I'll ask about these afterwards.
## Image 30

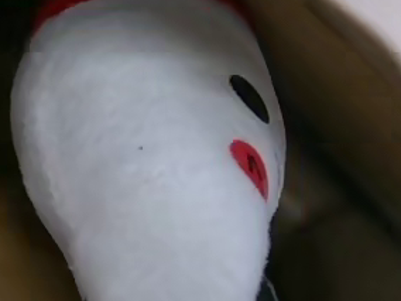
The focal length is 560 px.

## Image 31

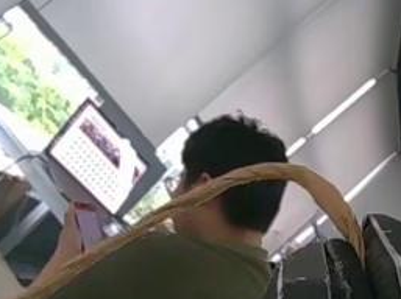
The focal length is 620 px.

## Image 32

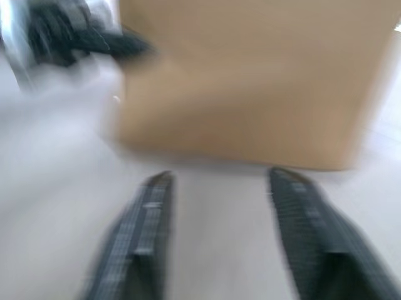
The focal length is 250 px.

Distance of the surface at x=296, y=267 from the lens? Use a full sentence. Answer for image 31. The estimated depth of the surface at x=296, y=267 from the camera is 7.7 cm.
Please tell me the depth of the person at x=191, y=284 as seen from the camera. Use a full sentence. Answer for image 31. The person at x=191, y=284 appears at a camera distance of 93.3 cm.
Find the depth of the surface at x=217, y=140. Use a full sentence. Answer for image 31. The range from the camera to the surface at x=217, y=140 is 103.5 cm.
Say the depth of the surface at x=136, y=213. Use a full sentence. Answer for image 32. Looking through the camera, the surface at x=136, y=213 is about 6.7 cm away.
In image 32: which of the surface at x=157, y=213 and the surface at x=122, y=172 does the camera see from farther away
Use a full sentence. Measured from the camera, the farther of the surface at x=157, y=213 and the surface at x=122, y=172 is the surface at x=122, y=172.
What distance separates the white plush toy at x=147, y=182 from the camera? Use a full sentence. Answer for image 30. Relative to the camera, the white plush toy at x=147, y=182 sits at a depth of 6.3 cm.
